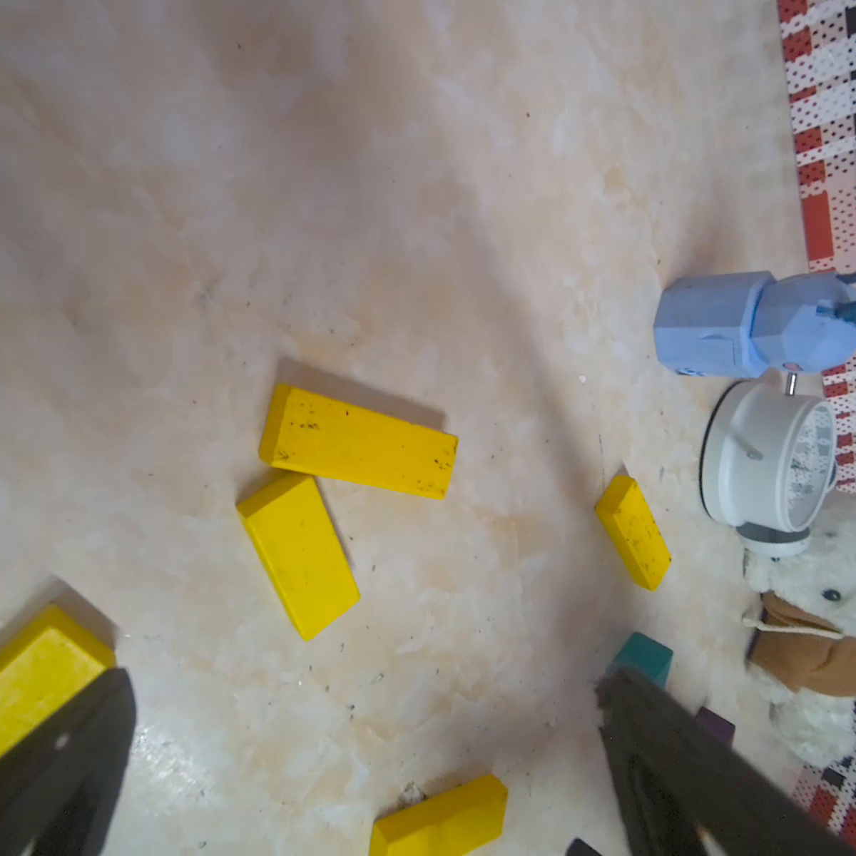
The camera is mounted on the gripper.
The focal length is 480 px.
Current distance from fingertips to the yellow bar seen at 328,438? Roughly is fine.
=> The separation between the fingertips and the yellow bar seen at 328,438 measures 4 in.
can u tell if the teal block seen at 642,652 is left or right of gripper
=> Aligning the TCP with the teal block seen at 642,652 requires a shift to the right.
The teal block seen at 642,652 — how far ahead of the fingertips along the approach axis? Roughly is fine.
=> The gripper's remaining advance to be level with the teal block seen at 642,652 is 7 in.
